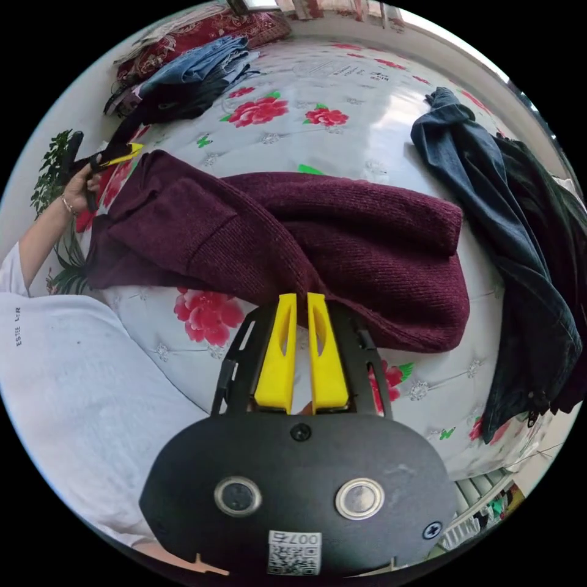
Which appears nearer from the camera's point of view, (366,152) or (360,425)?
(360,425)

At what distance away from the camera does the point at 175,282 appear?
0.23 metres

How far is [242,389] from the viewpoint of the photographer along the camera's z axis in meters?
0.06

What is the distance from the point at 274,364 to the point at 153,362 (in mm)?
320

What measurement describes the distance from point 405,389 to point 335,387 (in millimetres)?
208

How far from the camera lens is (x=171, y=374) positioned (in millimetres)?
237

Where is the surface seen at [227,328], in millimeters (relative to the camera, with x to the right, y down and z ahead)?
(-91, 40, 222)

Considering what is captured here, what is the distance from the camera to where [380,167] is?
0.20 meters

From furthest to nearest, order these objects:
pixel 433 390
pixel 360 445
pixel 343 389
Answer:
pixel 433 390
pixel 343 389
pixel 360 445

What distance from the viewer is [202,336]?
227 millimetres

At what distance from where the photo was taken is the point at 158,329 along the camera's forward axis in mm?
240

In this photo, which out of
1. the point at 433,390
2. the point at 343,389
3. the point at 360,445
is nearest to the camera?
the point at 360,445

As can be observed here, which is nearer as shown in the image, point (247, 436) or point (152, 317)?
point (247, 436)

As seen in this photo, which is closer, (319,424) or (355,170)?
(319,424)

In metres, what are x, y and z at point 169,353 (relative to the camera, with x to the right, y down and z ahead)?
(-0.211, 0.093, 0.236)

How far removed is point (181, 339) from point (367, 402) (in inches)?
10.78

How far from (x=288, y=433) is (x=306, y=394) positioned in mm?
182

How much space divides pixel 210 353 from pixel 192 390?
0.09 m

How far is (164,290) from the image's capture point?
0.24 meters

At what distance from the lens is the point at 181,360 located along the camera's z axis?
0.23 m

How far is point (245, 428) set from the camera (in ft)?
0.14

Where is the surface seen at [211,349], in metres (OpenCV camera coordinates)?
(-0.119, 0.073, 0.225)

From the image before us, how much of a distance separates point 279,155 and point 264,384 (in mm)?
312
